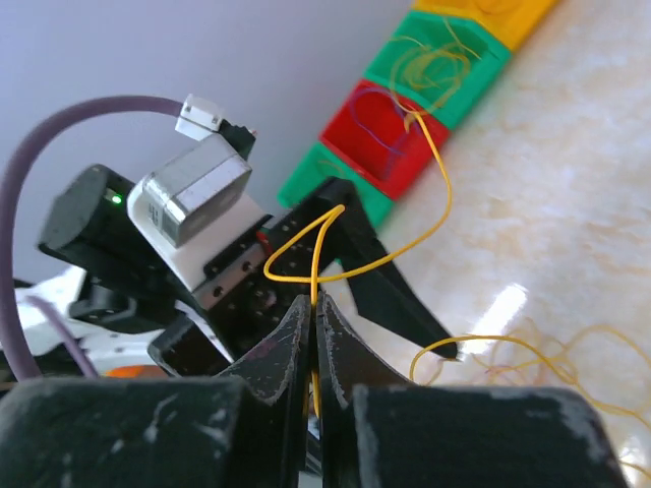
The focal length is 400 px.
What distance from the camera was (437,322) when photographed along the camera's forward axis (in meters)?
0.234

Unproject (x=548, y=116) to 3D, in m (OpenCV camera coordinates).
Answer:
(0.268, -0.157, 0.473)

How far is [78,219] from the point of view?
0.216 m

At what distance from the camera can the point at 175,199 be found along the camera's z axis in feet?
0.521

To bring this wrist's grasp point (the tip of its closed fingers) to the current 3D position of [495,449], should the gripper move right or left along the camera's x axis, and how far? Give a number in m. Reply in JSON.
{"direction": "right", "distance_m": 0.017}

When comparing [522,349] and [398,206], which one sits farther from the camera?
[398,206]

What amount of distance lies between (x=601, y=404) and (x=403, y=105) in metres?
0.414

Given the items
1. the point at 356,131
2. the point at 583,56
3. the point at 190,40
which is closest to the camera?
the point at 583,56

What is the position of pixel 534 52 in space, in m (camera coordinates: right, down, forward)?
(0.275, -0.257, 0.518)

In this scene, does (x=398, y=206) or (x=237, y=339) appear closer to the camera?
(x=237, y=339)

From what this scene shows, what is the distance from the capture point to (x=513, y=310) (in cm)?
42.4

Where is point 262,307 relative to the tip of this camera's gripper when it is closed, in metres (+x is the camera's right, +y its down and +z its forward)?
(-0.031, 0.014, 0.075)

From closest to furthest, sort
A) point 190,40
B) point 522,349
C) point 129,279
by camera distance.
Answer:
point 129,279, point 522,349, point 190,40

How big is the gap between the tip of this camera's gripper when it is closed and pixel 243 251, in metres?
0.077

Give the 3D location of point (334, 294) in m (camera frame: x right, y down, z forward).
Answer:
(0.013, 0.073, 0.620)

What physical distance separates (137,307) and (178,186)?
6.04 inches

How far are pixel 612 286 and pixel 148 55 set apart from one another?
637 mm

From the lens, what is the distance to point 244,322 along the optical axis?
21.9 centimetres

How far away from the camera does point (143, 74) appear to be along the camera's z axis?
0.572m

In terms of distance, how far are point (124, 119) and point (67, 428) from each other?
2.147 feet

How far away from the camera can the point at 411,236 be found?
0.554 metres

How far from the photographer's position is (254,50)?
626mm

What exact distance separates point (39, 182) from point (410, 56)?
588mm

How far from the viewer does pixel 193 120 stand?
0.178m

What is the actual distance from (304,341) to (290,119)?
0.663m

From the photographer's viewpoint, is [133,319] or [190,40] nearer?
[133,319]

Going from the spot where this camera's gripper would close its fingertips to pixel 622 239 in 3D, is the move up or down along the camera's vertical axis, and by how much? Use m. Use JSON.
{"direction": "up", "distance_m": 0.028}
